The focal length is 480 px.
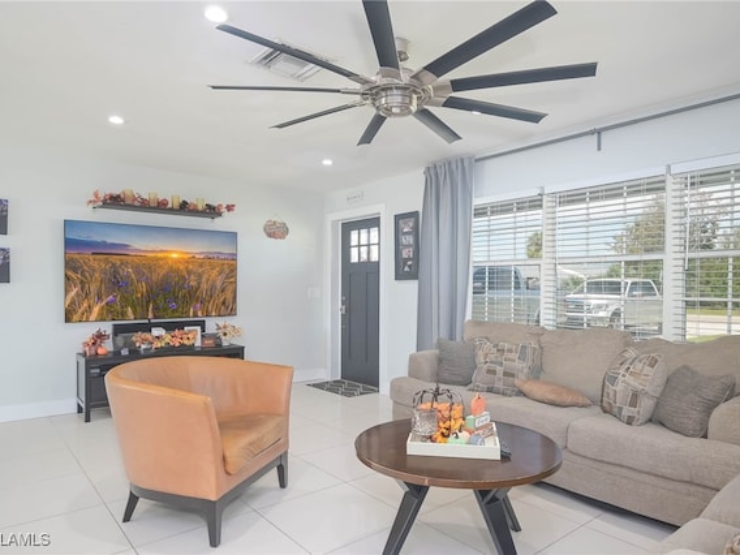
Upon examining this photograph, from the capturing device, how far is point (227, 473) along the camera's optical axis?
2422 mm

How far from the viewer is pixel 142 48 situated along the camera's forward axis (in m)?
2.59

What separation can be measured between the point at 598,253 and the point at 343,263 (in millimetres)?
3513

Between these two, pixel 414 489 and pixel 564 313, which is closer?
pixel 414 489

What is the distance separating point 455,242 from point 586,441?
232 cm

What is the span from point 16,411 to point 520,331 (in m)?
4.61

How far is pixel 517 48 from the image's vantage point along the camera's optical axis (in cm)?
256

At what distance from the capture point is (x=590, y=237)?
380 cm

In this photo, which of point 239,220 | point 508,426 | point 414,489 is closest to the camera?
point 414,489

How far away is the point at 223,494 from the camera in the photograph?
2.40m

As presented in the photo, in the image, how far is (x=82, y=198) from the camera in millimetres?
4864

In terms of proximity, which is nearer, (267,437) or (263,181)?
(267,437)

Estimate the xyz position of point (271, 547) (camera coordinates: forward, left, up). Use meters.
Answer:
(2.33, 0.47, -1.30)

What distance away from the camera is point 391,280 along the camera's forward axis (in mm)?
5532

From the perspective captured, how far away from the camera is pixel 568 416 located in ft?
9.55

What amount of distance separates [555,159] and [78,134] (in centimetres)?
403

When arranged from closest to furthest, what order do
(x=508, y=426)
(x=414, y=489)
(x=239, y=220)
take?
(x=414, y=489) < (x=508, y=426) < (x=239, y=220)

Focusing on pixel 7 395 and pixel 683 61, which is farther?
pixel 7 395

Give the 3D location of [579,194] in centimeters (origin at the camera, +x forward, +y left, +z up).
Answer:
(387, -169, 67)

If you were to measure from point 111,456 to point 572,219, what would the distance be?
3995 mm

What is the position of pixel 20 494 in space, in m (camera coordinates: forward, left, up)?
(2.90, 2.09, -1.29)

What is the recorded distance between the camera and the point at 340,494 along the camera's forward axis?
2.91m

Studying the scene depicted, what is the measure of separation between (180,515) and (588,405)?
8.31ft
